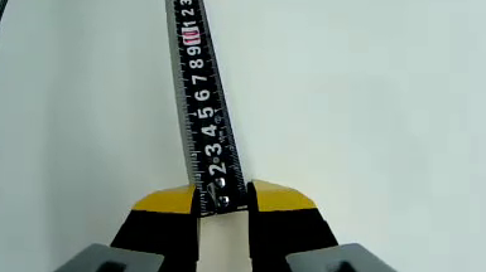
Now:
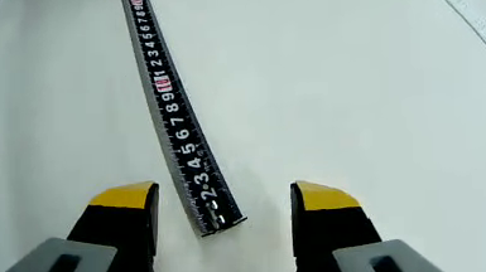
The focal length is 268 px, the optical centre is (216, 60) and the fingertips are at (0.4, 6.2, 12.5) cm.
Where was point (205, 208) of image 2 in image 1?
[210, 185]
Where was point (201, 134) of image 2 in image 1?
[222, 98]
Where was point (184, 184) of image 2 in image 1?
[193, 153]
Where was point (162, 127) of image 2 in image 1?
[181, 85]
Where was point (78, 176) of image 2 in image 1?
[94, 125]
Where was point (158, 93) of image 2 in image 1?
[183, 46]
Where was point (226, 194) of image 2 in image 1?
[236, 173]
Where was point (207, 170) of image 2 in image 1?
[221, 141]
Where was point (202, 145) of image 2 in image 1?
[221, 111]
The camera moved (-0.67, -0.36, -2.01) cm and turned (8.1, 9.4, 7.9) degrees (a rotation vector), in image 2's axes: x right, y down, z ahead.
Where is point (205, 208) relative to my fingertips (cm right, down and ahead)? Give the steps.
Match in image 1: (210, 185)
Lens distortion: too large to triangulate
Depth ≈ 12.7 cm
Right of the camera ≈ -0.6 cm
Down from the camera ≈ 7.9 cm
Offset = (right, down, depth) − fingertips = (-0.6, 7.9, 12.7) − (0.4, 6.2, 12.5) = (-1.0, 1.7, 0.2) cm
Would the fingertips close on that exact spot? maybe
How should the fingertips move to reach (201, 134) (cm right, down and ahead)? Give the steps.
Match in image 1: (222, 98)
Lens distortion: small
Corrected for the turn = (222, 98) rotated by (-8.1, -9.4, -7.9) degrees = (185, 140)
Parallax in x = 185 − 201 = -16 px
Pixels from centre = 185 − 216 = -31 px
Depth = (focal length × move right − pixels from centre × move ahead) / parallax = (268 × (-0.67) − (-31) × (-2.01)) / (-16) = (-179.56 − 62.31) / (-16) = -241.87 / (-16) = 15.1 cm
Right of the camera = (x − centre x) × depth / focal length = (201 − 216) × 15.1 / 268 = -0.8 cm
Down from the camera = (y − centre y) × depth / focal length = (134 − 60) × 15.1 / 268 = 4.2 cm
Offset = (right, down, depth) − fingertips = (-0.8, 4.2, 15.1) − (0.4, 6.2, 12.5) = (-1.2, -2.0, 2.6) cm
Would the fingertips close on that exact spot? no
